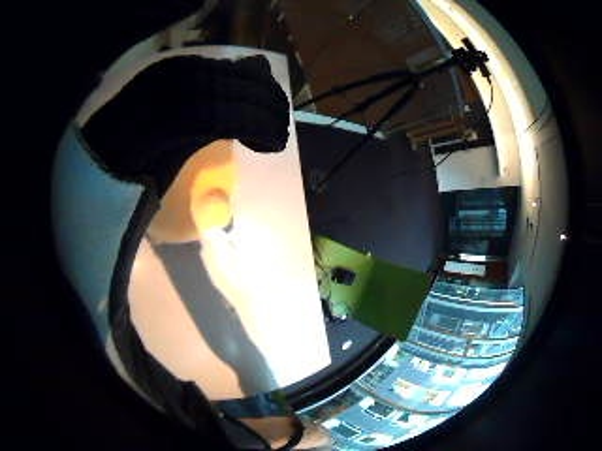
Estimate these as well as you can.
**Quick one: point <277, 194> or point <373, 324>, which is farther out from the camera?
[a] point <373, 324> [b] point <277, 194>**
a

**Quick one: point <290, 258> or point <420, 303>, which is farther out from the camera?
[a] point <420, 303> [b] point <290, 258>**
a

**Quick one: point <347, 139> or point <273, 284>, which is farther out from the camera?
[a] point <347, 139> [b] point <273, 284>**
a

